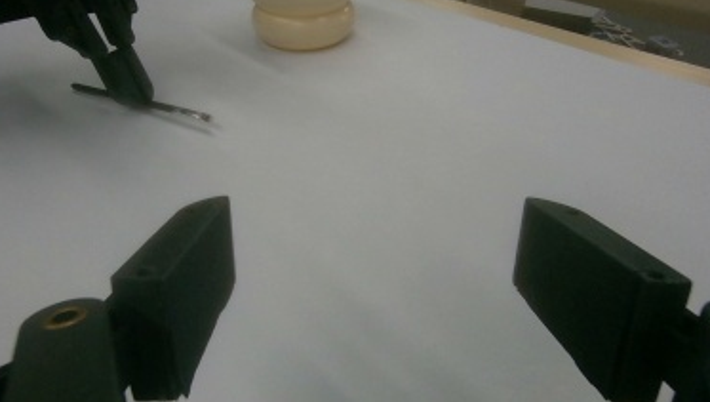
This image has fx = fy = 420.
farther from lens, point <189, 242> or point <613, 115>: point <613, 115>
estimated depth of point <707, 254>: 23.8 centimetres
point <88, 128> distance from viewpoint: 31.0 centimetres
